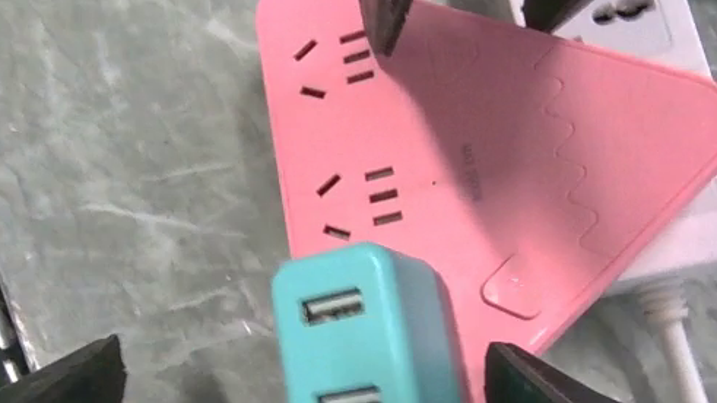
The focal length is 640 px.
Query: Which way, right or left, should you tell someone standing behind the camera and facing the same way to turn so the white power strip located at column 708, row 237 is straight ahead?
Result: Right
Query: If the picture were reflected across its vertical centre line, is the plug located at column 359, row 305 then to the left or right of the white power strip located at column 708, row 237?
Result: Right
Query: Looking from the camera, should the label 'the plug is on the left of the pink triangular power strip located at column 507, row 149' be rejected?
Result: No
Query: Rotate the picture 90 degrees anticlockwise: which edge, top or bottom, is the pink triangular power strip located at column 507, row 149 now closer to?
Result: Top
